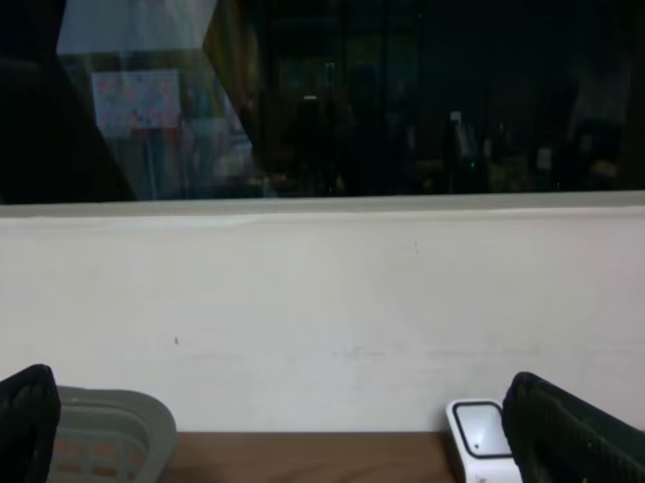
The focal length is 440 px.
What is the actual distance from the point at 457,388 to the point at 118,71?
0.675 m

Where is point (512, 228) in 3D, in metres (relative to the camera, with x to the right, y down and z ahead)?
(0.260, -0.018, 0.620)

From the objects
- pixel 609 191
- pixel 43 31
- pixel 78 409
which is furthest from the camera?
pixel 609 191

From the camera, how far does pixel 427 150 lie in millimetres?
622

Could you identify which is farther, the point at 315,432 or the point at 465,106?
the point at 315,432

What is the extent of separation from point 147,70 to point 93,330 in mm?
387

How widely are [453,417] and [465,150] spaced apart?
0.375 meters

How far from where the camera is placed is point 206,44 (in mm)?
569

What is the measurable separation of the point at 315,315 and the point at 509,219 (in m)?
0.302

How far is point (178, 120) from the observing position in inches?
23.38

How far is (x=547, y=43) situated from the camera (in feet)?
1.944

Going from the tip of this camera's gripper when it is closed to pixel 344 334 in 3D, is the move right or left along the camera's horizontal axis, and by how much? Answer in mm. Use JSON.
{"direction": "right", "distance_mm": 40}

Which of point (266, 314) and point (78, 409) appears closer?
point (78, 409)

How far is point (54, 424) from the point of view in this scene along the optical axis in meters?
0.074

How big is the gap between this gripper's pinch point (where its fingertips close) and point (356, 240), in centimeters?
52.4

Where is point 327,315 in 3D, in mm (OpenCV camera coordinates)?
(5, 109, 643)

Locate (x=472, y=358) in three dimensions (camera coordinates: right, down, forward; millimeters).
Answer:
(224, 177, 673)

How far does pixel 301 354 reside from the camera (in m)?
0.658

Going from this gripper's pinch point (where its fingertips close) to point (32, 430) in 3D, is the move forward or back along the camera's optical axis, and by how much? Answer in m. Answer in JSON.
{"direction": "back", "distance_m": 0.028}

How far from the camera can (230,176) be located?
24.37 inches

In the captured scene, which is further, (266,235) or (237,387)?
(237,387)

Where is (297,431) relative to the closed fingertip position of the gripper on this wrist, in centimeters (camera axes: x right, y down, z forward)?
(-3.3, 27.0, 59.9)

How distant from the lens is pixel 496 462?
90 mm

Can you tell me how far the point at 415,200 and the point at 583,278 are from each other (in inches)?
10.38

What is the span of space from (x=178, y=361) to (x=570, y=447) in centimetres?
65.4

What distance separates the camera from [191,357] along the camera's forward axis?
0.651 metres

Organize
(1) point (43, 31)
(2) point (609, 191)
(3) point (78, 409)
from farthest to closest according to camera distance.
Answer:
1. (2) point (609, 191)
2. (1) point (43, 31)
3. (3) point (78, 409)
